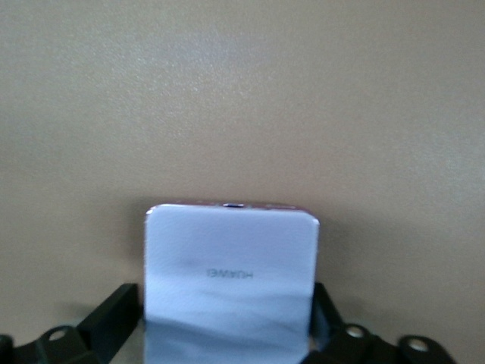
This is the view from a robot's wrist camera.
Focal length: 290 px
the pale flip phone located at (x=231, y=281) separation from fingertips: 4 centimeters
